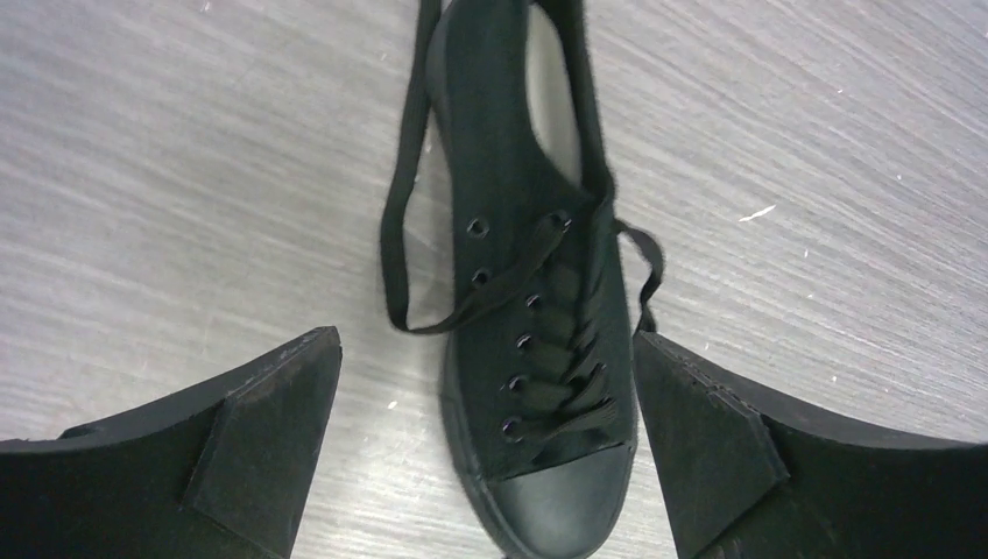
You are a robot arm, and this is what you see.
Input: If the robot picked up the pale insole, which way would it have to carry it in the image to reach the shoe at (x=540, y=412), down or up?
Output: Down
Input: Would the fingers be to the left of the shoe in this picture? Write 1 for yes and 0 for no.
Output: 1
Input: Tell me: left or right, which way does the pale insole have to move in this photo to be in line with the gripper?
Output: Left
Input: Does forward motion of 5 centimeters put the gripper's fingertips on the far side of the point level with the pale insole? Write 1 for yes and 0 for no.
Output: 0
